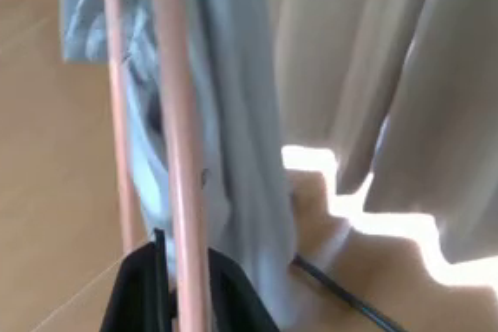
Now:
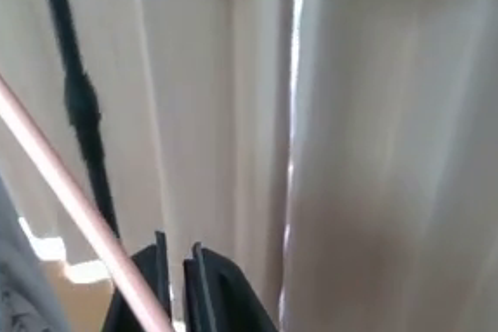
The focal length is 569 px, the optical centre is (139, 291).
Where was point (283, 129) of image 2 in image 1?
out of view
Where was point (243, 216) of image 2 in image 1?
[374, 18]
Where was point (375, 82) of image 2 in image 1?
out of view
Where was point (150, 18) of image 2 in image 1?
out of view
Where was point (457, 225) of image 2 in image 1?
out of view
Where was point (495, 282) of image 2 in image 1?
out of view
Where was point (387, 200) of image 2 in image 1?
out of view
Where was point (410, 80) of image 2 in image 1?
out of view
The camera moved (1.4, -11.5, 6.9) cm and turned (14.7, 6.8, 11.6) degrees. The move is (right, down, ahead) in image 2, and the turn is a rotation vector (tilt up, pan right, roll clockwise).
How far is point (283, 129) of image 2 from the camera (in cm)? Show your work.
Same point in image 1: out of view, so can't triangulate
Depth by eye ≈ 74.8 cm
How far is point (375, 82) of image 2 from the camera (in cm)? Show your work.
Same point in image 1: out of view, so can't triangulate
Depth by eye ≈ 65.6 cm
